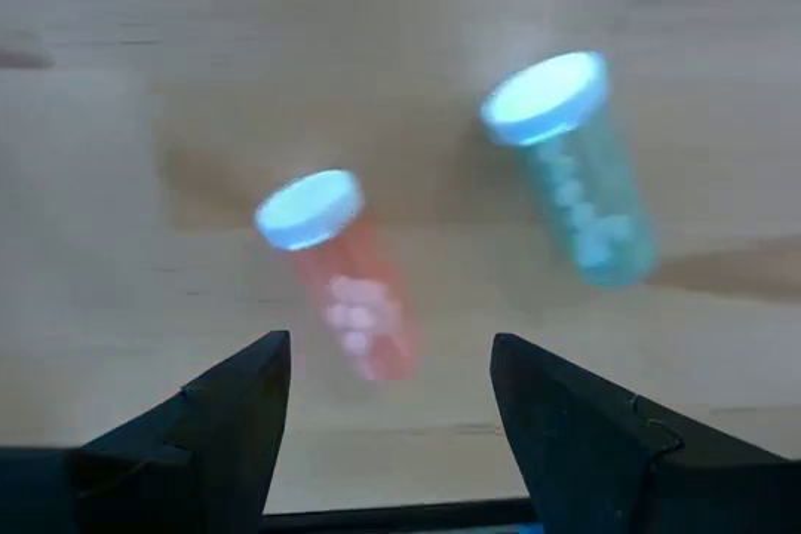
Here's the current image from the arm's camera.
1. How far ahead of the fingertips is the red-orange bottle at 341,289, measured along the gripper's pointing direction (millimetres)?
53 mm
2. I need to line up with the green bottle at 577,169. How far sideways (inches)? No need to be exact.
Right: 2 in
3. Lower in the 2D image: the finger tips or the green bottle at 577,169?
The finger tips
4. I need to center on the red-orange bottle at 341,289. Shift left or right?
Left
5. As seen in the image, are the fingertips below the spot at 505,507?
No
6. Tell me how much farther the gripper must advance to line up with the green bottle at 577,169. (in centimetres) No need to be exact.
5 cm
